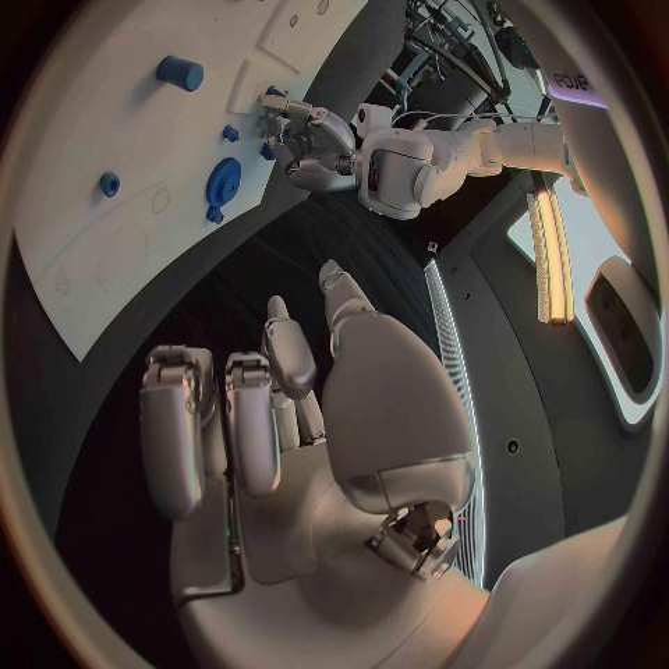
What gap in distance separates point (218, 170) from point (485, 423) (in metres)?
1.749

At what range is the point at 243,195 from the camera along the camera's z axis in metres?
0.297

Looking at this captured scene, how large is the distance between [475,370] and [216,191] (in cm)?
185.9

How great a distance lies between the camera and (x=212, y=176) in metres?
0.185

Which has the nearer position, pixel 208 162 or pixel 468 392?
pixel 208 162

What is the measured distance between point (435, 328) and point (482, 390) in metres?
0.872

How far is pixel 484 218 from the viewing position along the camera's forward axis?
6.117 ft

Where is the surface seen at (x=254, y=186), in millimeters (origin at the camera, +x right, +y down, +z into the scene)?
(-147, -233, 308)

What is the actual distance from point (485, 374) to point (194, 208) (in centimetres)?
185.5

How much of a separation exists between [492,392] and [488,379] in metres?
0.100

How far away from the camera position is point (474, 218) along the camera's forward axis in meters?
2.018

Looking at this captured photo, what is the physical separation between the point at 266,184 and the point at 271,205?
0.109 metres

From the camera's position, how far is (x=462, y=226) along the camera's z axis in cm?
214.5

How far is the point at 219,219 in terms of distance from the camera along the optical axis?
23.7 cm

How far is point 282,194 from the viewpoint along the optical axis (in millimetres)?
483

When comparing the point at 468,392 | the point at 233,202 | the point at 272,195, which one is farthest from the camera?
the point at 468,392

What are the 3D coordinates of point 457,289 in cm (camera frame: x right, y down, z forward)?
(149.1, -42.0, 186.6)

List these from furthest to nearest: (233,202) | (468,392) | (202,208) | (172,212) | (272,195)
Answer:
(468,392), (272,195), (233,202), (202,208), (172,212)

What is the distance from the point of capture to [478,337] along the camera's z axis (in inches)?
55.93

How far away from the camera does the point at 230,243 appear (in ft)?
1.270

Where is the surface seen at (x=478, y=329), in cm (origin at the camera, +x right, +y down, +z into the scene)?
(141.2, -3.5, 145.1)

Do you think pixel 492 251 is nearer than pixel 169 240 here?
No
